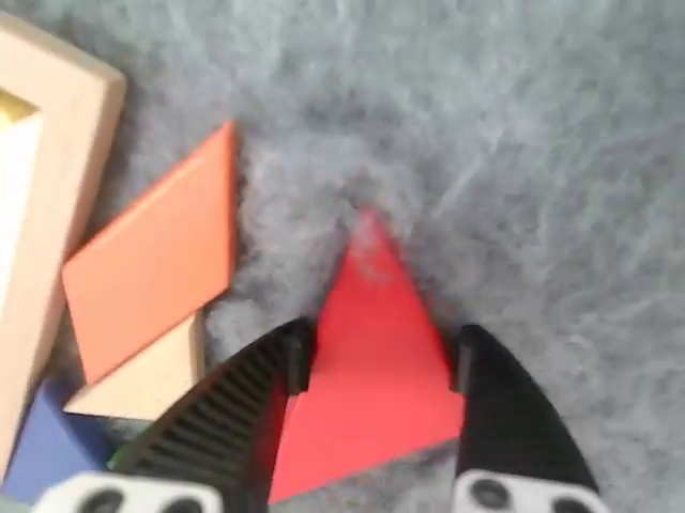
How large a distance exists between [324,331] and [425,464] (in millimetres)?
58

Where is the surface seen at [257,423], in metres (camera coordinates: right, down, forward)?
(-0.014, 0.031, 0.088)

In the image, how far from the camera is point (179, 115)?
0.096 m

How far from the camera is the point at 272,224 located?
107 millimetres

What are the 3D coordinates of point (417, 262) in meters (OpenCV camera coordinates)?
(0.018, 0.003, 0.111)

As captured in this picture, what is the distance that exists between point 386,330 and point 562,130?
55 mm

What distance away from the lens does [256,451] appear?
0.276 feet

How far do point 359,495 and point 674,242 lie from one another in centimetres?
10.8

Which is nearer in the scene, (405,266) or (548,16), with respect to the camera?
(548,16)

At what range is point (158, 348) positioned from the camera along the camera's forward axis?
0.375 ft

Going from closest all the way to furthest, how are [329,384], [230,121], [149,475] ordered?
[149,475] → [230,121] → [329,384]

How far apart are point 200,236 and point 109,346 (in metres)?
0.039

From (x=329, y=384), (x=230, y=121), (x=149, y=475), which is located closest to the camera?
(x=149, y=475)

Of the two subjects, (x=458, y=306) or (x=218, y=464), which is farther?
(x=458, y=306)

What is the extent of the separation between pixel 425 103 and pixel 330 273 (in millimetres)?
43

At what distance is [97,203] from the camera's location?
0.349 ft

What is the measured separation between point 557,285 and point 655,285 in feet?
0.072

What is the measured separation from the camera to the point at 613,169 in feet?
0.325

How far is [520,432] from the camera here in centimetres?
8.6

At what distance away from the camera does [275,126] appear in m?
0.097

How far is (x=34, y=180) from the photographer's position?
0.310 feet

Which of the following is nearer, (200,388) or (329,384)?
(200,388)

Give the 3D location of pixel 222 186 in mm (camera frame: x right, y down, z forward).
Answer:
(-23, -13, 96)
